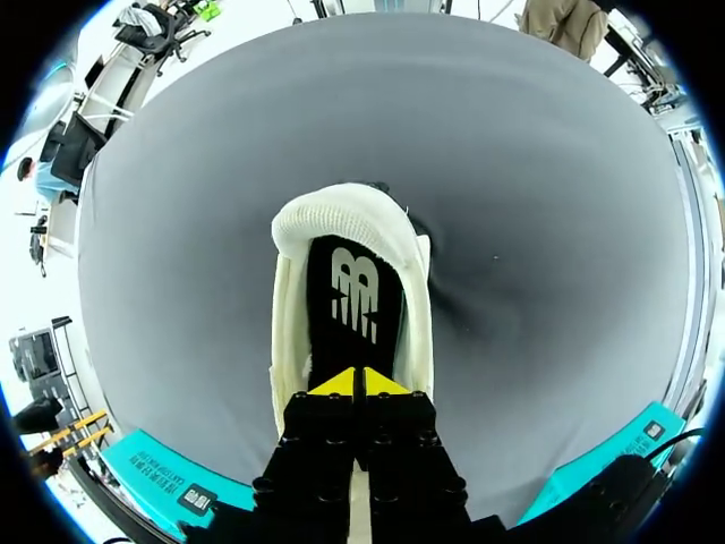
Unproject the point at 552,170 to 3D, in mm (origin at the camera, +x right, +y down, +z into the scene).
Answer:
(186, -104, 158)

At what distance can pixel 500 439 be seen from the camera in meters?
0.178

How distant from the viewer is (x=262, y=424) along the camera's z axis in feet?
0.679

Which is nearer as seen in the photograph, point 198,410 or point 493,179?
point 493,179

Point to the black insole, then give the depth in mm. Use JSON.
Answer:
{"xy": [354, 299], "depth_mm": 144}

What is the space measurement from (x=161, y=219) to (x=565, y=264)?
0.442 metres

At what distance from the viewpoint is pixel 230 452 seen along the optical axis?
0.720 feet

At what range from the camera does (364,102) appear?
17.7 cm

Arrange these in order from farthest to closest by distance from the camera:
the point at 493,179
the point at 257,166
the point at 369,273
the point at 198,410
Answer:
the point at 198,410, the point at 257,166, the point at 493,179, the point at 369,273

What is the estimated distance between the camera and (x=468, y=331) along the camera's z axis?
0.177 meters

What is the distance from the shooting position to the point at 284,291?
13.2 centimetres

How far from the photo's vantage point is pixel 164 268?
213 millimetres

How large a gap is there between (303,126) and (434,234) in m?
0.153

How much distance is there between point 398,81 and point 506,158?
0.126 m

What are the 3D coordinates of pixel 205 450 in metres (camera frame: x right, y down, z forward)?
(-0.229, 0.255, 0.228)

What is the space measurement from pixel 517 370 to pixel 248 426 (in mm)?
284

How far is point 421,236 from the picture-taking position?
0.574ft

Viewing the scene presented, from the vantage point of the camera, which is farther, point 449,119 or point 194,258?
point 194,258
